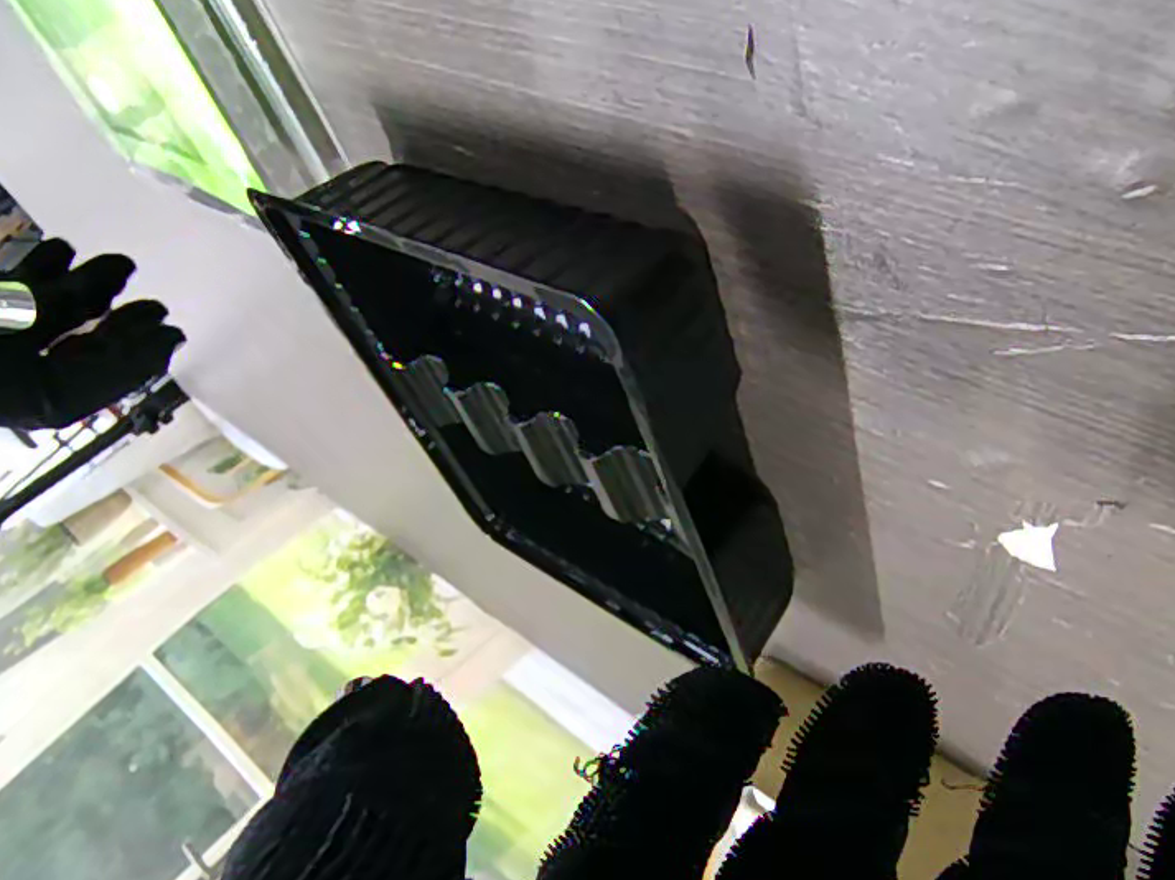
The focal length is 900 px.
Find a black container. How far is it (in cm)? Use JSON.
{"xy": [595, 320], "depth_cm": 17.1}
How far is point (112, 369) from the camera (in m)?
0.34
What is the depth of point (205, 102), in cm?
32.3
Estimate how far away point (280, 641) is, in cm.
77.2
